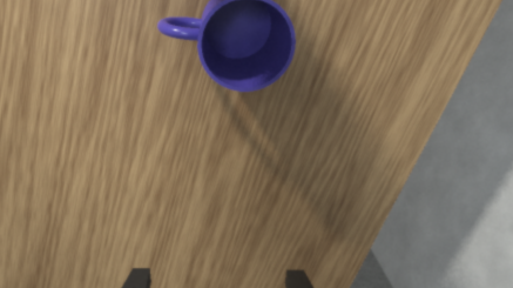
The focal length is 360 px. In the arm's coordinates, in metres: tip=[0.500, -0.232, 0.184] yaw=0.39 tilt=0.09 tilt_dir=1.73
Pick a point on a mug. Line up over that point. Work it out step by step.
Mug: at (238, 39)
Going straight down, the gripper lands at: (213, 76)
Gap right in the image ≈ 0.028 m
Gap up in the image ≈ 0.010 m
Image right, in the arm's axes = (cos(yaw), sin(yaw)) = (cos(0.39), sin(0.39)) = (0.925, 0.380)
Image up, in the arm's axes = (-sin(yaw), cos(yaw)) = (-0.380, 0.925)
Move = gap right × image right + gap up × image up = 0.028 × (0.925, 0.380) + 0.010 × (-0.380, 0.925) = (0.022, 0.020) m
Goal = tip + move = (0.500, -0.232) + (0.022, 0.020) = (0.522, -0.212) m
Distance to move = √(0.022² + 0.020²) = 0.030 m
Lined up before the move (within 0.02 m)? 0.030 ≥ 0.02, so no
